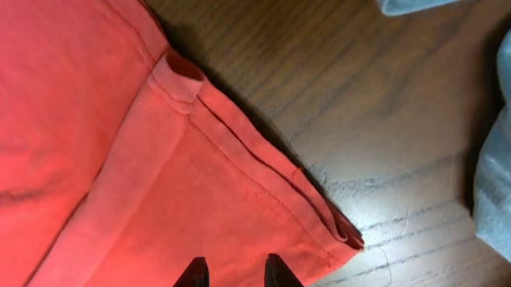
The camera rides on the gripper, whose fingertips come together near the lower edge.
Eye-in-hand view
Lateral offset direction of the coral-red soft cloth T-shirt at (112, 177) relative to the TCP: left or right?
left
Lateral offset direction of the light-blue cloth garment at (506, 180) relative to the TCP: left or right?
right
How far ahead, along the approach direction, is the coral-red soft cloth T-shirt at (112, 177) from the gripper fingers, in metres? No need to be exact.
0.11 metres
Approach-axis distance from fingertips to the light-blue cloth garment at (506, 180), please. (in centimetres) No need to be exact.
4 centimetres
